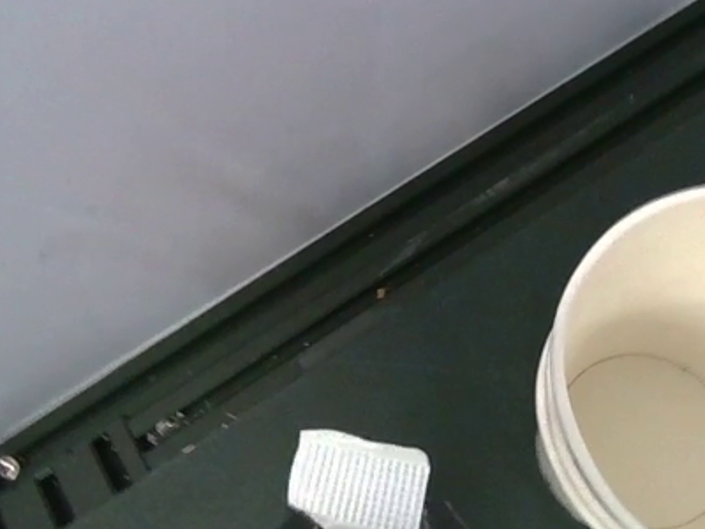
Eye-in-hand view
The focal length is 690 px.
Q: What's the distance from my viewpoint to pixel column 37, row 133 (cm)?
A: roughly 22.4 centimeters
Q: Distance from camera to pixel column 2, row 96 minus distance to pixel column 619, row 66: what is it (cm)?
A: roughly -16.3 centimeters
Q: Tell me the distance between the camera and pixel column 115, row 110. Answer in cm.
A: roughly 23.3 centimeters
